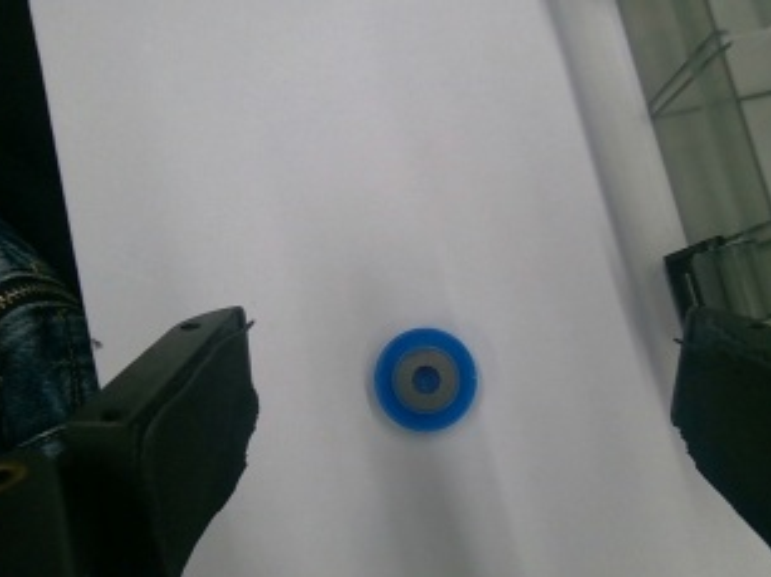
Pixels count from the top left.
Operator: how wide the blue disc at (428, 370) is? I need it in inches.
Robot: approximately 1.1 in
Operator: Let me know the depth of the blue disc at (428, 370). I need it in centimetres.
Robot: approximately 15.7 cm
